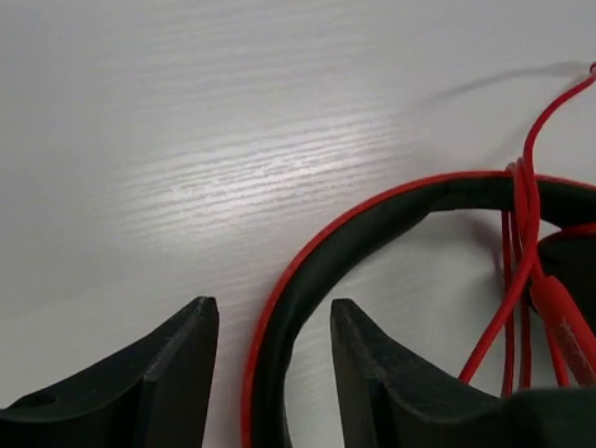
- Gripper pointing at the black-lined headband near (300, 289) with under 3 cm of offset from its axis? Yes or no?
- yes
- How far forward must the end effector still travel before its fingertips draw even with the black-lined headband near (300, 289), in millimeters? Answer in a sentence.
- The forward distance from the fingertips along the gripper's axis to the black-lined headband near (300, 289) is 17 mm.
